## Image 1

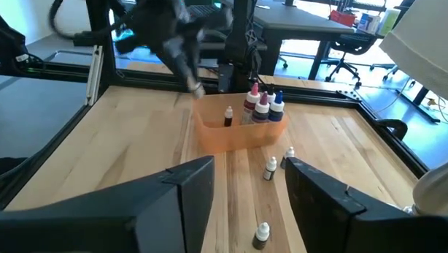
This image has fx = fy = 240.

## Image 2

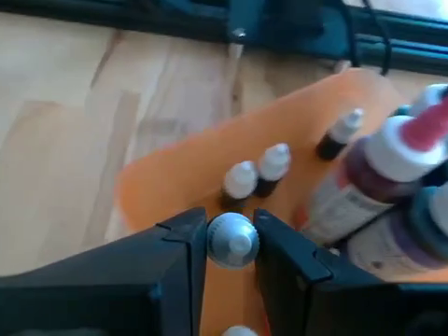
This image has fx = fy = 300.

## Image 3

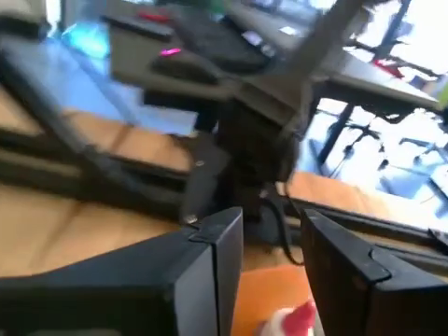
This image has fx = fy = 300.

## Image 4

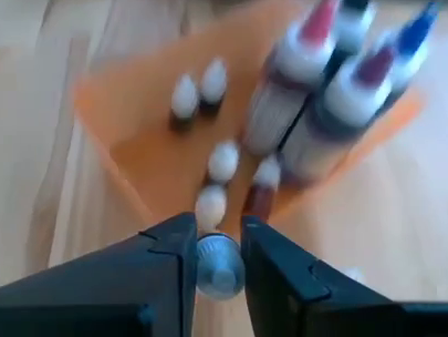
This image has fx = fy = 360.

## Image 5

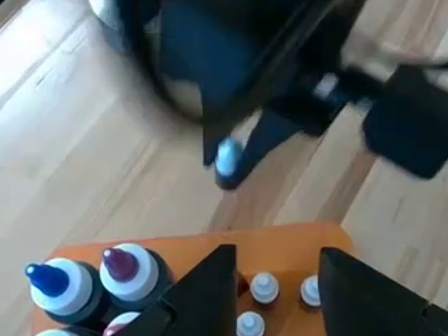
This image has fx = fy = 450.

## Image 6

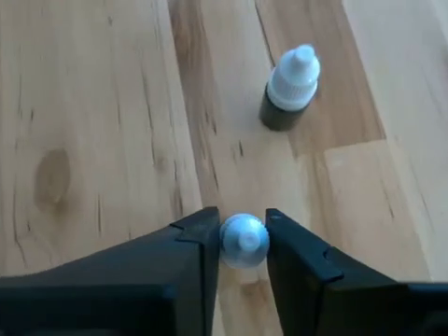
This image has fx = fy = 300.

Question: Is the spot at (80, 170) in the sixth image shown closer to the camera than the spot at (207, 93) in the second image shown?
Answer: yep

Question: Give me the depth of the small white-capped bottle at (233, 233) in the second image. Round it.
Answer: 9 centimeters

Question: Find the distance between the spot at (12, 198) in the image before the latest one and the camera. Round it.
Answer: 37 centimeters

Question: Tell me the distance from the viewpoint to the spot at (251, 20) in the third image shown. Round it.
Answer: 78 centimeters

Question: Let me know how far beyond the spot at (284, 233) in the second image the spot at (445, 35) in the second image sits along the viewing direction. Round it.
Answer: 24 centimeters

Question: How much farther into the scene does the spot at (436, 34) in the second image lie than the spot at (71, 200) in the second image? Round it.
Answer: 14 centimeters

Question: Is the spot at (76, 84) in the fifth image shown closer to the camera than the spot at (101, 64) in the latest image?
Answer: nope

